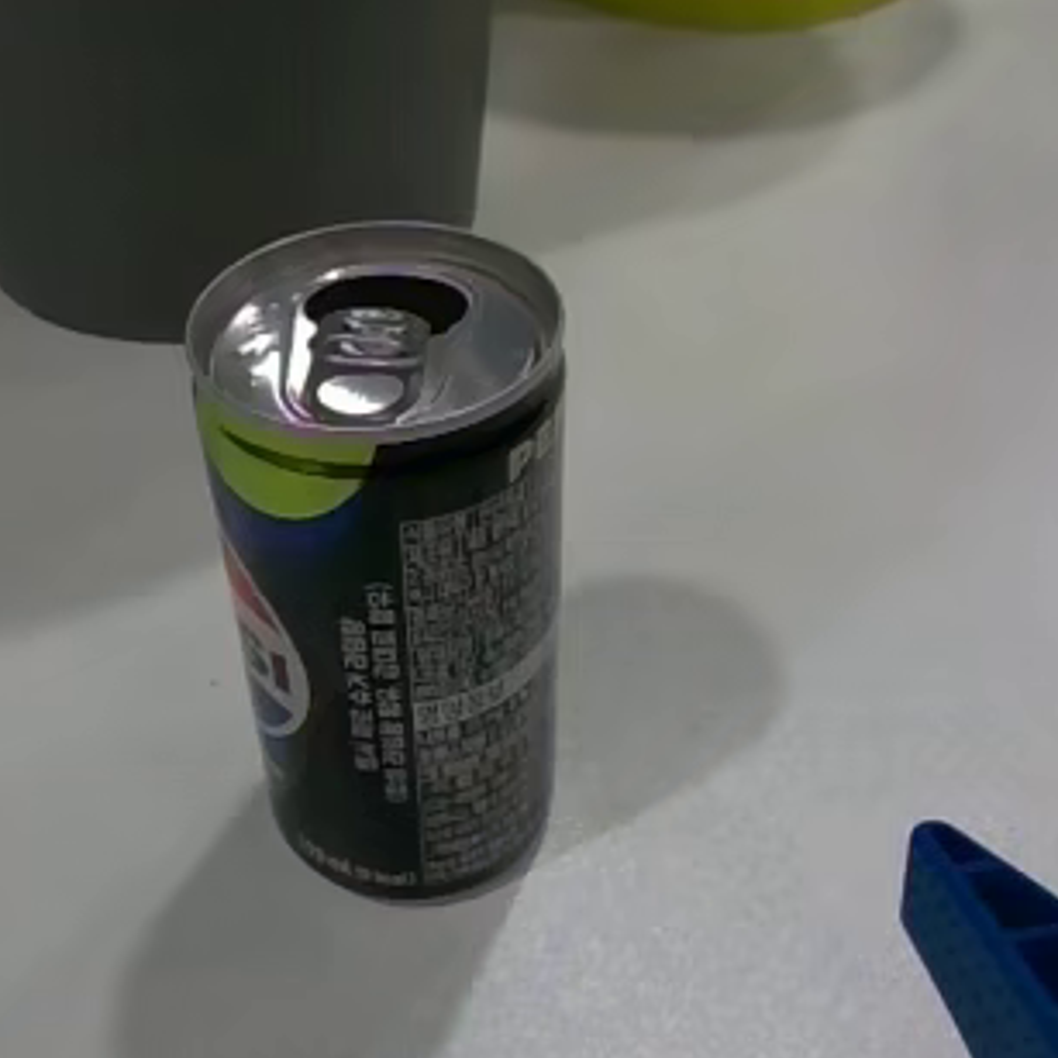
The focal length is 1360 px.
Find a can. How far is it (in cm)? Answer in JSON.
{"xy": [384, 460], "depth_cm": 17.2}
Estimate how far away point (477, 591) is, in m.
0.190
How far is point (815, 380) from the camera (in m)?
0.347
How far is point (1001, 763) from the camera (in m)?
0.254
